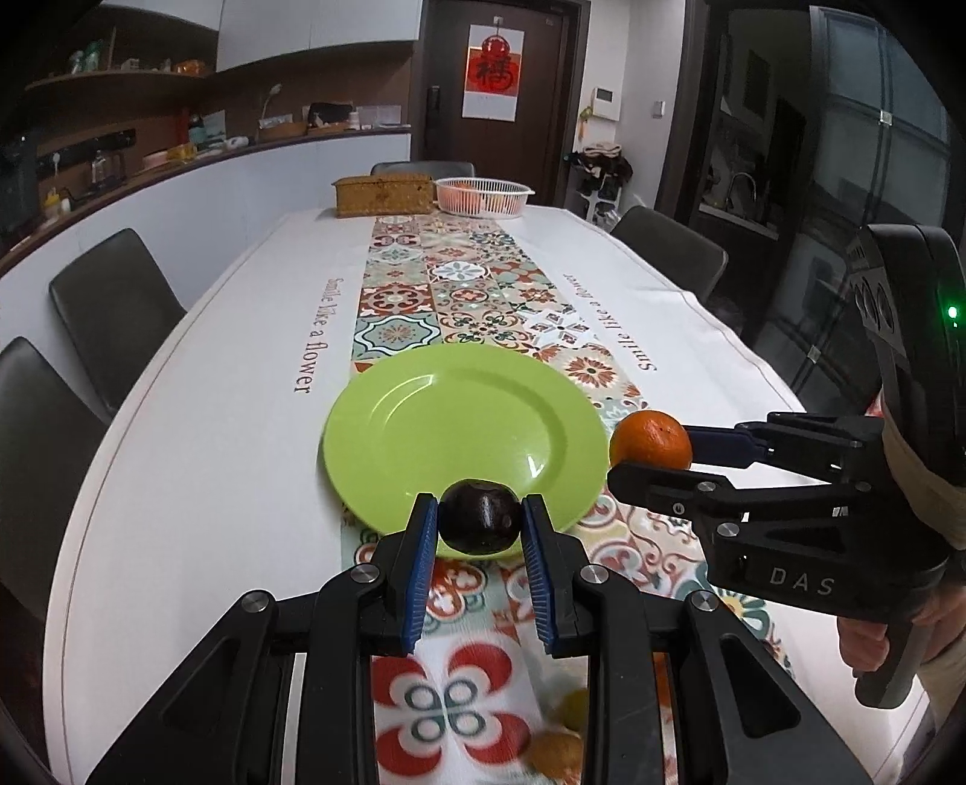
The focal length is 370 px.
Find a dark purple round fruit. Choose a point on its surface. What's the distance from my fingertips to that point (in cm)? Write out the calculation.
Where the fingertips would meet: pixel (477, 506), depth ≈ 13.1 cm
Dark purple round fruit: pixel (482, 517), depth ≈ 10.8 cm
Ahead = object depth - fingertip depth = 10.8 - 13.1 = -2.3 cm
Right of the fingertips ≈ 0.1 cm
Down from the fingertips ≈ -0.3 cm
Total distance = √(ahead² + right² + down²) = √((-2.3)² + 0.1² + (-0.3)²) = 2.3 cm
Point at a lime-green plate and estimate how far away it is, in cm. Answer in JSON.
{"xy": [423, 435], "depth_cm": 28.7}
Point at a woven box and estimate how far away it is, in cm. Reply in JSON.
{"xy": [384, 194], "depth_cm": 79.0}
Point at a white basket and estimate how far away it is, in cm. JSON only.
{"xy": [483, 195], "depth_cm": 79.2}
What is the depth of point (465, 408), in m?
0.314
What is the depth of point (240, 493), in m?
0.234
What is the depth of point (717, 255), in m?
0.560
